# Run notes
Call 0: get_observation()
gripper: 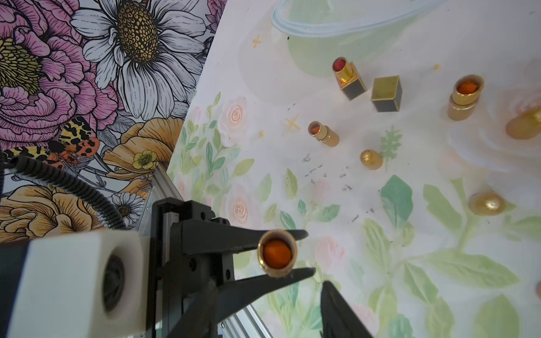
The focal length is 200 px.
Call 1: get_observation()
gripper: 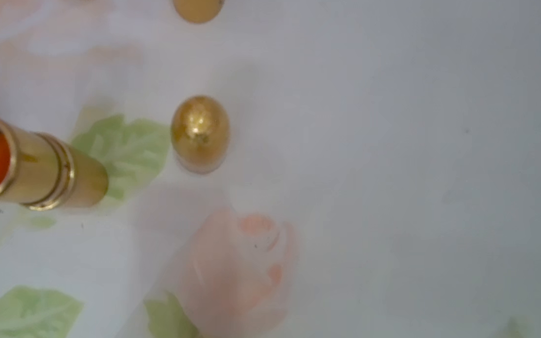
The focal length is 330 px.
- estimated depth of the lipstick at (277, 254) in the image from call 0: 10.4 cm
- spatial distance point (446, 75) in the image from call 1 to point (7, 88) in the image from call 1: 16.1 cm
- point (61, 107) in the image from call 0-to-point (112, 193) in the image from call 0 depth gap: 14.7 cm
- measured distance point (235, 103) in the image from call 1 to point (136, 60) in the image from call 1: 4.0 cm
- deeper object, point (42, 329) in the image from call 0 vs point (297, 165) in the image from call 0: Point (297, 165) in the image from call 0
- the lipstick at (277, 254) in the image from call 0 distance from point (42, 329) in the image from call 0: 8.3 cm
